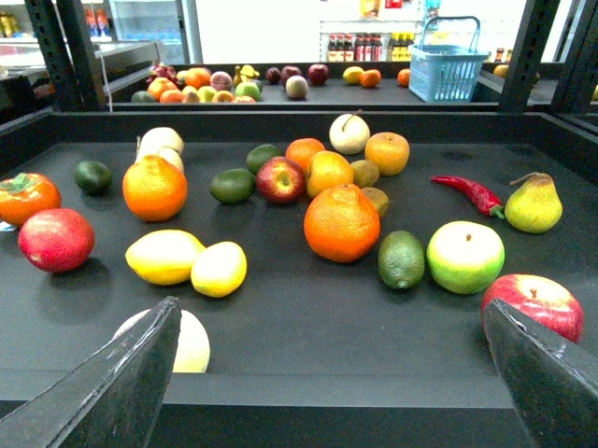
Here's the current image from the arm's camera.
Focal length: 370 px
Query: Please tell me if, in the camera image, the end effector must shift up or down to be aimed at the black shelf deck.
Result: Down.
Query: How far does the TCP still need to travel forward to reach the level of the green apple? Report lengths in inches.
Result: About 10.9 inches.
Query: Along the approach vector, what's the offset from the TCP to the smaller lemon @ (x=220, y=269)? Report lengths in inches.
Result: About 10.8 inches.
Query: How far left or right of the fingertips is the larger lemon @ (x=165, y=257)? Report lengths in inches.
Result: Left: 6.6 inches.
Query: find the forward offset of the black shelf deck from the fingertips along the gripper's axis
Report lengths in inches.
Result: About 9.2 inches.
Query: Along the approach axis only, how far from the fingertips to the larger lemon @ (x=165, y=257)? Report lengths in inches.
Result: About 11.3 inches.
